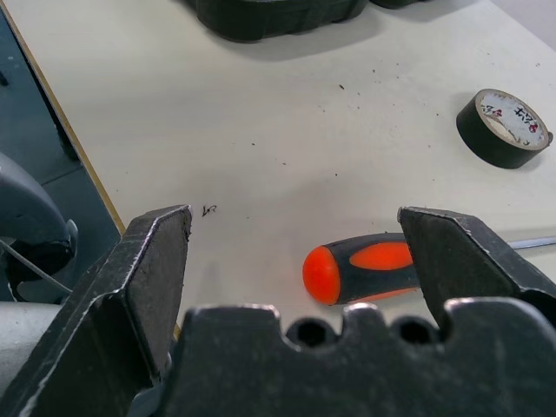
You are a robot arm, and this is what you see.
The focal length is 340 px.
Question: From the camera's point of view, is the spot at pixel (x=294, y=188) or the spot at pixel (x=479, y=161) farther away?
(a) the spot at pixel (x=294, y=188)
(b) the spot at pixel (x=479, y=161)
Answer: (b) the spot at pixel (x=479, y=161)

Question: Please compare the spot at pixel (x=325, y=304) and the spot at pixel (x=316, y=70) and say which is nearer to the camera.
(a) the spot at pixel (x=325, y=304)
(b) the spot at pixel (x=316, y=70)
Answer: (a) the spot at pixel (x=325, y=304)

Question: Between the spot at pixel (x=477, y=266) and the spot at pixel (x=364, y=249), what's closest to the camera?
(a) the spot at pixel (x=477, y=266)
(b) the spot at pixel (x=364, y=249)
Answer: (a) the spot at pixel (x=477, y=266)

Question: Can you tell if the spot at pixel (x=140, y=221) is more than 50 millimetres away from the camera?
(a) No
(b) Yes
Answer: (b) Yes

Question: I'd like to know the distance between the spot at pixel (x=477, y=266) and the spot at pixel (x=479, y=161).
(a) 353 millimetres
(b) 197 millimetres
Answer: (b) 197 millimetres

